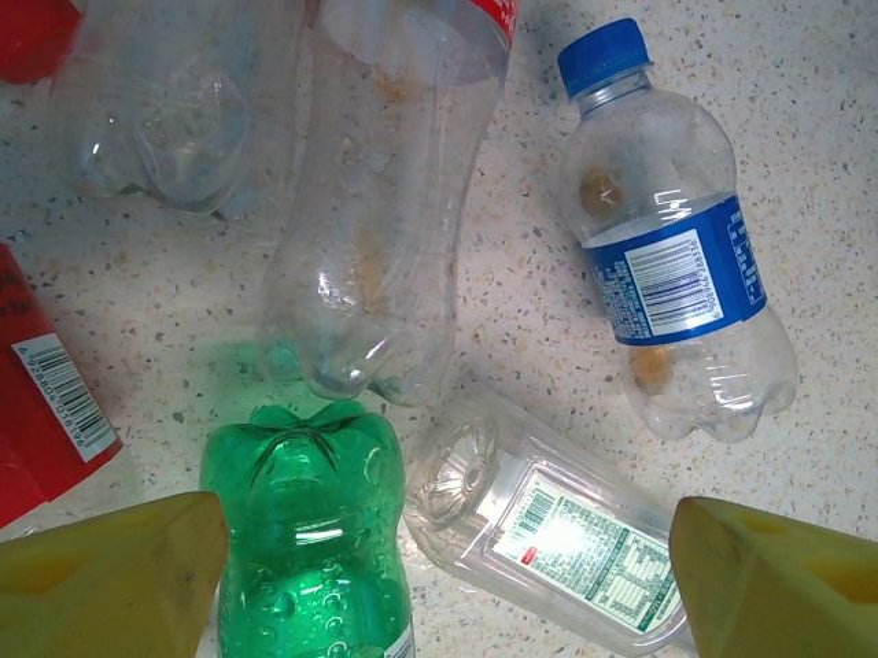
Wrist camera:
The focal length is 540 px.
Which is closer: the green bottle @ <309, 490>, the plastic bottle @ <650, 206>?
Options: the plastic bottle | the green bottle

the green bottle

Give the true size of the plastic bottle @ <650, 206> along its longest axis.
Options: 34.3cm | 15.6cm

15.6cm

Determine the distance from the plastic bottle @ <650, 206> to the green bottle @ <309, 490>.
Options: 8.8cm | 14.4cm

14.4cm

